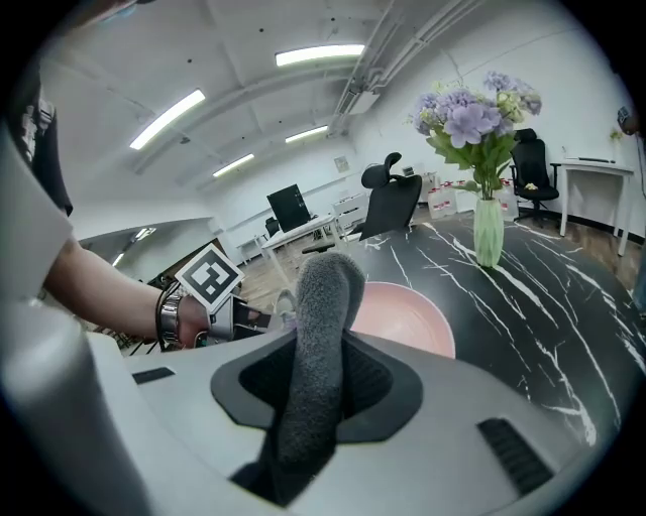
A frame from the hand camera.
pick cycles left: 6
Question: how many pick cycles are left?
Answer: 6 cycles

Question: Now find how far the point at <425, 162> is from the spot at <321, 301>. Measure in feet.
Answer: Approx. 12.2 feet

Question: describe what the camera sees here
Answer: A wrist or gripper camera view of an office with a dark marbled table holding a pink plate and a vase of purple flowers, with a person's arm at left and desks and chairs behind.

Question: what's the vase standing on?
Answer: The vase is standing on a black table top with white marble-like veins.

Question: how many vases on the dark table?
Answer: Just one

